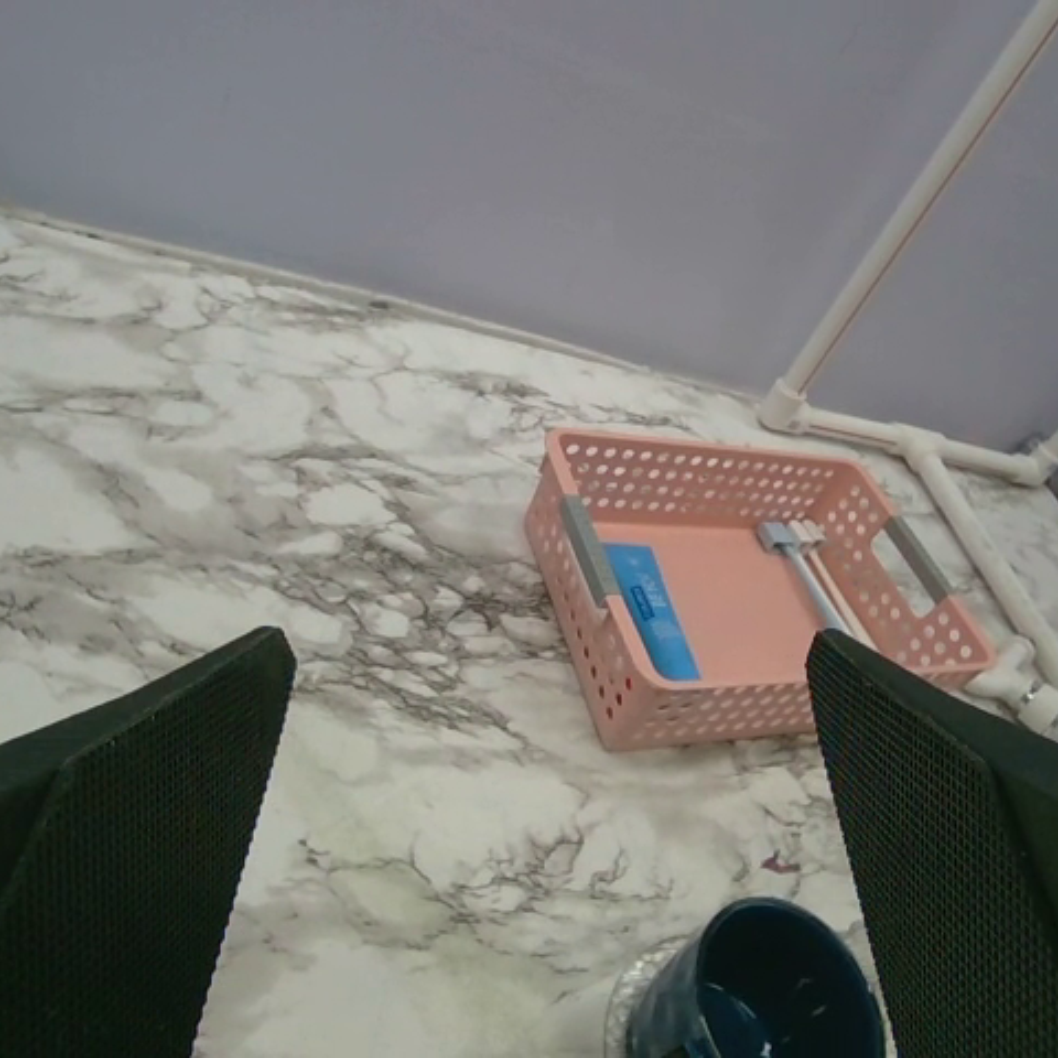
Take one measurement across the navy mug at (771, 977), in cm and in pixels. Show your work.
Real size: about 9.1 cm
Edges: (655, 977), (862, 977)
Apparent size = 862 - 655 = 207 px
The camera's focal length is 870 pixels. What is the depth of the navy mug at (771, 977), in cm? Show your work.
Depth = focal length * real size / apparent size = 870 * 9.1 / 207 = 38.2 cm
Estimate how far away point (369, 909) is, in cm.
40.3
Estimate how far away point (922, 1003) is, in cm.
10.0
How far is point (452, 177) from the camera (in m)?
0.710
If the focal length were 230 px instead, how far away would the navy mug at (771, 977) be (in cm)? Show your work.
Depth = focal length * real size / apparent size = 230 * 9.1 / 207 = 10.1 cm
